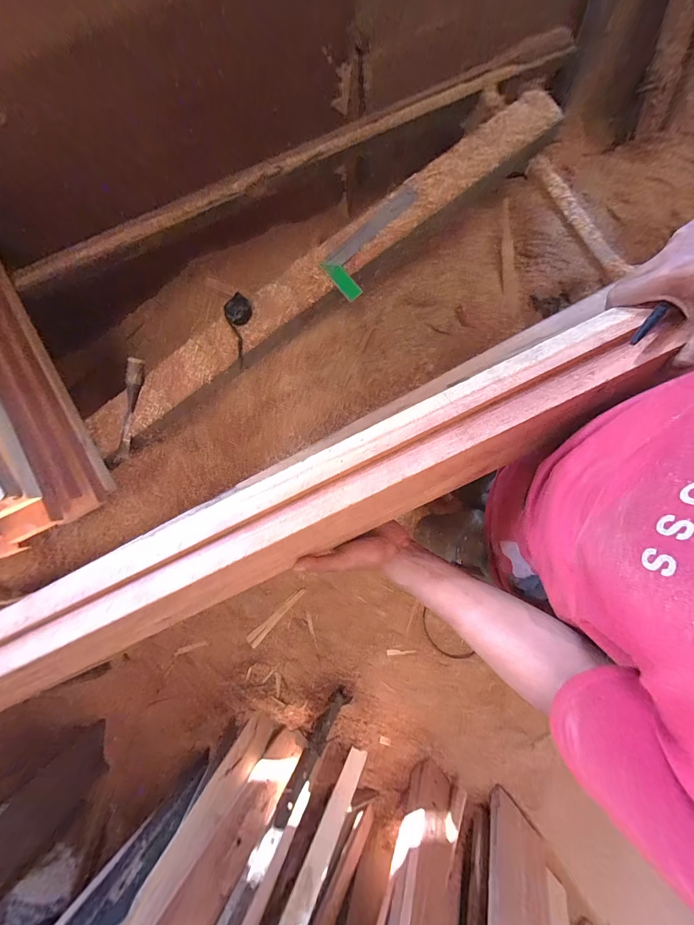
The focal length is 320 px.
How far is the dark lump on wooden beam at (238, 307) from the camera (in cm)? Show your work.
Endpoints: (251, 301), (228, 323)
True span ≈ 7.7 cm
Span in the image = √((251 - 228)² + (323 - 301)²) = 32 px
Depth = focal length · true span / span in the image = 320 · 7.7 / 32 = 77.0 cm
